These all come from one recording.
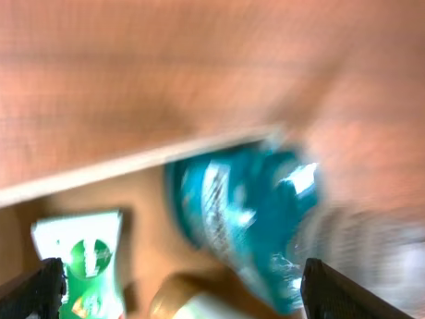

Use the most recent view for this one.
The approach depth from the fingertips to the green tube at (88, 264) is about 0.077 m.
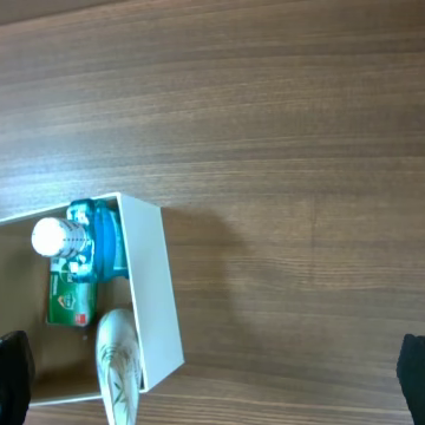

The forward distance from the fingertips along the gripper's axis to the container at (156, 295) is 0.253 m.
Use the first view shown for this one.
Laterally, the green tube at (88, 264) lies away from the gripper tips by 0.063 m left.
